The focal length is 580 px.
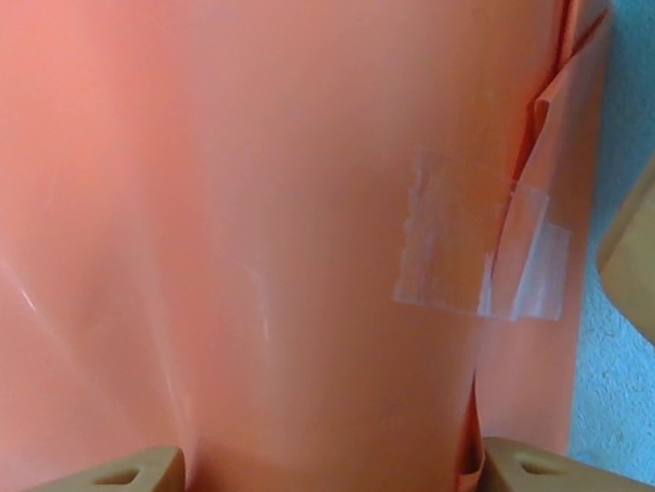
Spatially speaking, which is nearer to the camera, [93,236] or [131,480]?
[131,480]

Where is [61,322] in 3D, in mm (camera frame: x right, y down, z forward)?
(-58, 17, 125)

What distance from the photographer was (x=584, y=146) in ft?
0.408

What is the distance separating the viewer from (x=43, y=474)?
0.407ft

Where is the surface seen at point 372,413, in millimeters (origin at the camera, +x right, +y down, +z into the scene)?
(6, 23, 80)

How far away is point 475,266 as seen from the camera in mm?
86

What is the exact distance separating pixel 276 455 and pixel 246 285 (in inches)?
0.95

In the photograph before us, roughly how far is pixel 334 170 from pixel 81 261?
0.070 m

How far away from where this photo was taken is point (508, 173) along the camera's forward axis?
89 mm

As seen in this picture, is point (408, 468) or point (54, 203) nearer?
point (408, 468)

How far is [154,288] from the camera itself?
11.1 cm

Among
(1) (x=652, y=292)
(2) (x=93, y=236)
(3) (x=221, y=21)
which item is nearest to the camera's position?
(1) (x=652, y=292)

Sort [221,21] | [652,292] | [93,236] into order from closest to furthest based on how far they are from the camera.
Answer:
[652,292] → [221,21] → [93,236]

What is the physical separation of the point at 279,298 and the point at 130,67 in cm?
6.4

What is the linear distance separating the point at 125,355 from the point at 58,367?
0.76 inches

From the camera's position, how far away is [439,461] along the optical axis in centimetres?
8.2

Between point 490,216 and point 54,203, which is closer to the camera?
point 490,216

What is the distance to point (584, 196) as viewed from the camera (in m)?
0.127

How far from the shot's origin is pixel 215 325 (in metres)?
0.087

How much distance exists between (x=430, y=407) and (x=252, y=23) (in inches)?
2.51

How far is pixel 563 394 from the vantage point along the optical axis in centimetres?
12.6

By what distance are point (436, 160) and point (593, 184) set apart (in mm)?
64

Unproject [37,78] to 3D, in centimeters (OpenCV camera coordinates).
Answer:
(-6.6, -3.8, 13.2)
